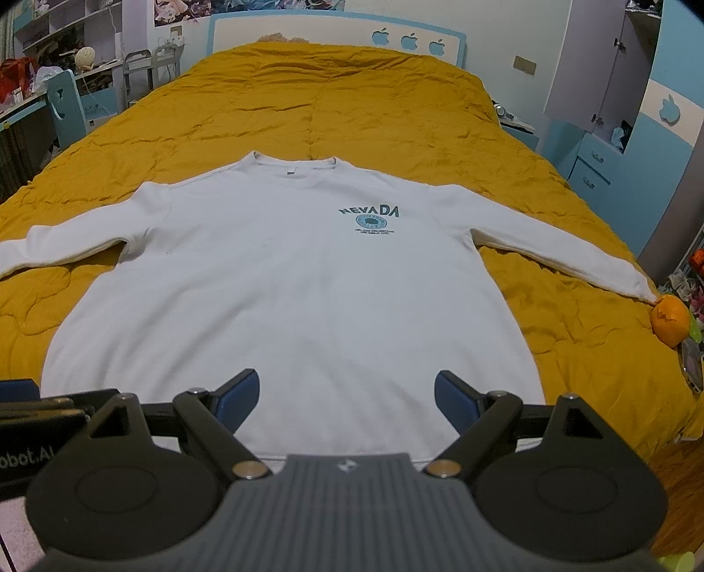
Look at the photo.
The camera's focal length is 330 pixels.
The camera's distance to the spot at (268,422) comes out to 24.4 centimeters.
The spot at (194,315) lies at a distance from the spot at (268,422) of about 13.7 centimeters.
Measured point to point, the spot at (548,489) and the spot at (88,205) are 74.6 centimeters apart.
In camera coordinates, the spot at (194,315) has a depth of 30.6 centimeters.
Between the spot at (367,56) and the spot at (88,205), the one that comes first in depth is the spot at (88,205).
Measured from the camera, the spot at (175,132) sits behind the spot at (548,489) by 75.4 centimeters.
